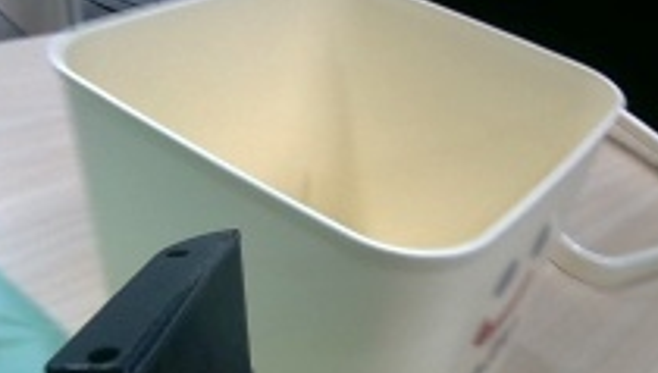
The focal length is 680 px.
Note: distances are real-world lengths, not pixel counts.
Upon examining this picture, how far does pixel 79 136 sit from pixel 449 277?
0.421ft

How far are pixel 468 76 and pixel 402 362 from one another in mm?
147

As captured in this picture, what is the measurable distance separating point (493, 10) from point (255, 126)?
3.247 feet

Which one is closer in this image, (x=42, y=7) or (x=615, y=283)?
(x=615, y=283)

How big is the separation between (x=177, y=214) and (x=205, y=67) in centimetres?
9.3

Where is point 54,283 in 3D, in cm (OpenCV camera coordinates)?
(-12.9, 4.7, 34.2)

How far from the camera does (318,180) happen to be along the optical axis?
1.176ft

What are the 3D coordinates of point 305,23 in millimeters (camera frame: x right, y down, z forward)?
(-9, -73, 315)

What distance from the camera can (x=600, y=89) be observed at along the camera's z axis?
0.26 m

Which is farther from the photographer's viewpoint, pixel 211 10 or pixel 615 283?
pixel 615 283

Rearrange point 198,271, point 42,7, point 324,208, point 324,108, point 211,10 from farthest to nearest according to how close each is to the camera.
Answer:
point 42,7
point 324,208
point 324,108
point 211,10
point 198,271

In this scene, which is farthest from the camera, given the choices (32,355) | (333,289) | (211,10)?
(211,10)

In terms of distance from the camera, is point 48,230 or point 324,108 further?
point 48,230

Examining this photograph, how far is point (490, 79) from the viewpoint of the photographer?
0.29 meters

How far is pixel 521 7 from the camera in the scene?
1.15 meters

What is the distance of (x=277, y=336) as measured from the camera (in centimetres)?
20.9

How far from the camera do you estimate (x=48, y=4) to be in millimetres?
1749

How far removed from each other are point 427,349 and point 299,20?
0.575ft

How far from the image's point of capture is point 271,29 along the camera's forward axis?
0.997 ft

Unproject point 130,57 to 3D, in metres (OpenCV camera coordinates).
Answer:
(-0.069, -0.045, 0.253)

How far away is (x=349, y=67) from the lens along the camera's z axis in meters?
0.33

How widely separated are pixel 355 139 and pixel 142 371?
0.28m

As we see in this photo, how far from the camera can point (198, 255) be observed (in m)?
0.09
